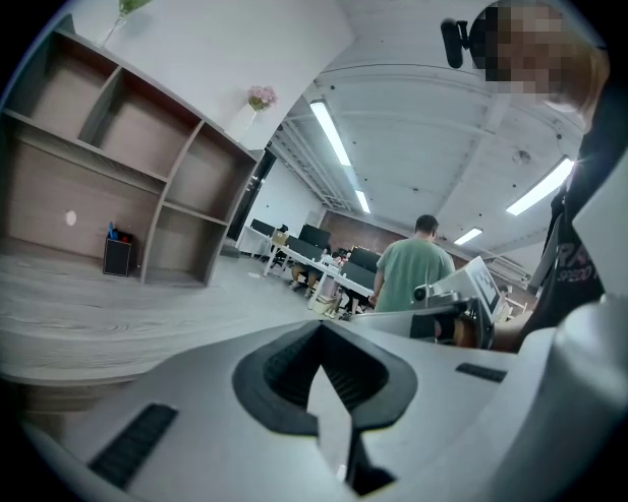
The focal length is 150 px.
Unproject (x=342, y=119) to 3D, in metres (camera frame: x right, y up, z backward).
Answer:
(0.384, 1.840, -1.729)

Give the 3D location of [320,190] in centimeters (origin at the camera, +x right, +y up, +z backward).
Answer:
(17.5, 180.2, -438.8)

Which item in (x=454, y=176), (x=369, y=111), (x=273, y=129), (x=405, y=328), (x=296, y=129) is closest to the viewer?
(x=405, y=328)

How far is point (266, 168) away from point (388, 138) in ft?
8.71

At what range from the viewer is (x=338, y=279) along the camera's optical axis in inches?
89.27

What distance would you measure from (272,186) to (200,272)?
11.287ft

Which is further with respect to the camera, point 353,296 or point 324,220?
point 324,220

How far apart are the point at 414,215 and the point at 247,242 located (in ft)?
13.70

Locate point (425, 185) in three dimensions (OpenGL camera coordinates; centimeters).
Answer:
(195.5, 114.8, -220.6)

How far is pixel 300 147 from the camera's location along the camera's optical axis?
2621 mm

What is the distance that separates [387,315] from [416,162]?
2662 mm

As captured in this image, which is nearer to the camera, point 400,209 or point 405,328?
point 405,328

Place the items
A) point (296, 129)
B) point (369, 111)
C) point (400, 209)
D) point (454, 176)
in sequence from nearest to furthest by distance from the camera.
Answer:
point (369, 111), point (454, 176), point (296, 129), point (400, 209)

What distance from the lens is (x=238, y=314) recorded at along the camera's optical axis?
49.3 centimetres

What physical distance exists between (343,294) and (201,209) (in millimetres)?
2662

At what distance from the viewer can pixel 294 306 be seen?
232.2cm

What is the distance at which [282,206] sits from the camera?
4000 mm

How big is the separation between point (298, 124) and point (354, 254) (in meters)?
2.35

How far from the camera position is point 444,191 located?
207.1 centimetres

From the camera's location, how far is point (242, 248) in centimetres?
351.0

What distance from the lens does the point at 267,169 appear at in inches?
128.03

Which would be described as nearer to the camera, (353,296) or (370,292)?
(370,292)

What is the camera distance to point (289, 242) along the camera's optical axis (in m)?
2.75
